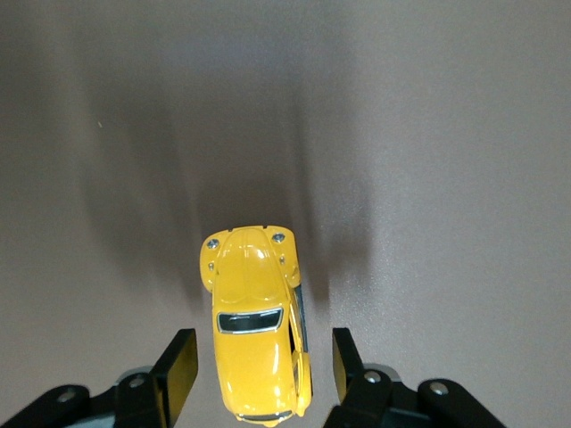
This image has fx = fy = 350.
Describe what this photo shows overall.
A small yellow toy car sits on a plain grey surface, seen from above. Two black gripper fingers with metal screws reach in from the lower left and lower right, one on each side of the car. Soft shadows fall on the surface around the car.
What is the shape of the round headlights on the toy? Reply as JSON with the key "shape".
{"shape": "round"}
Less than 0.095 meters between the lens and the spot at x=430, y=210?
no
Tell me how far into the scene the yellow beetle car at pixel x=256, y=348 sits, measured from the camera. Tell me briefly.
About 0.137 meters.
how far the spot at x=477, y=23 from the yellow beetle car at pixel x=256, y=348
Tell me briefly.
About 0.170 meters apart.
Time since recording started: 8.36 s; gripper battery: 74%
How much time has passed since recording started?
8.36 s have passed since recording started.
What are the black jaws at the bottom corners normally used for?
Gripping and picking up objects
